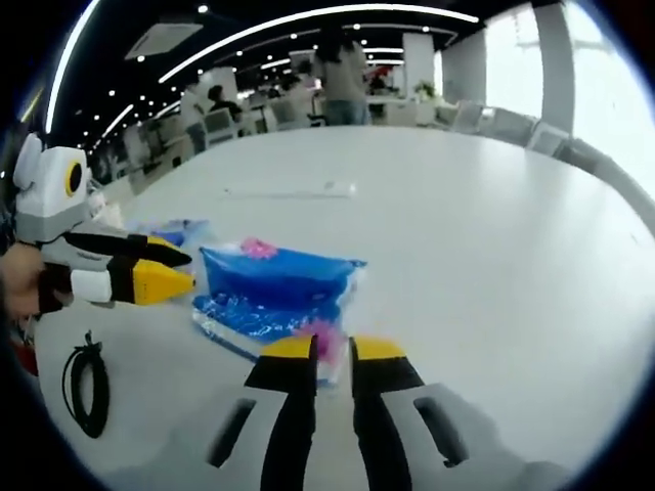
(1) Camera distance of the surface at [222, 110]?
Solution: 208.0 cm
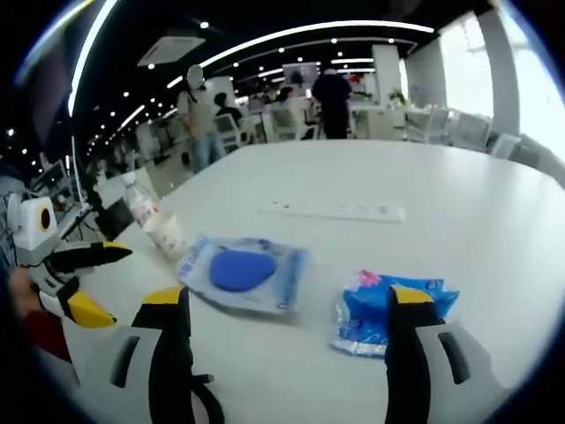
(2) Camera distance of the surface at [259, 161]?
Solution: 71.1 cm
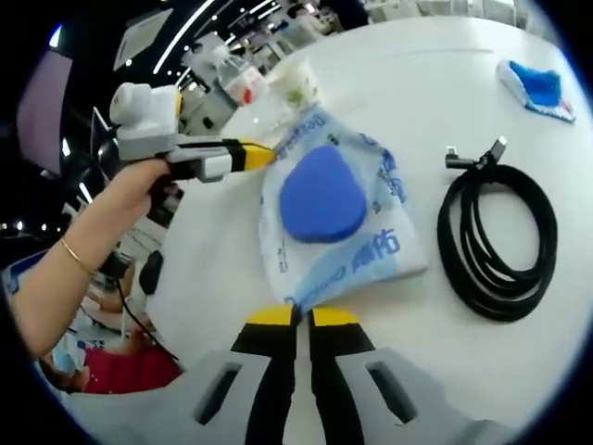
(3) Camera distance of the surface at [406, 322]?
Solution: 9.6 cm
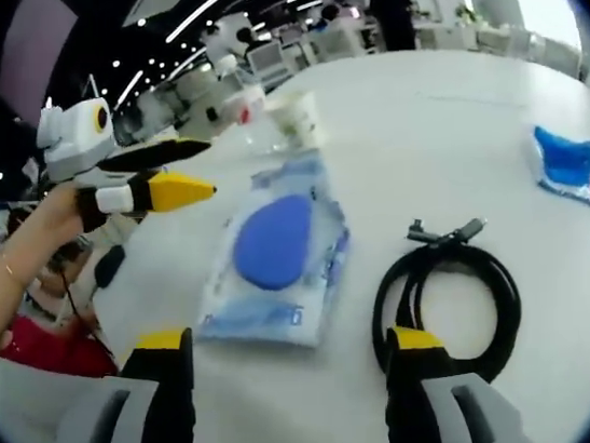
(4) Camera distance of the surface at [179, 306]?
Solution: 21.4 cm
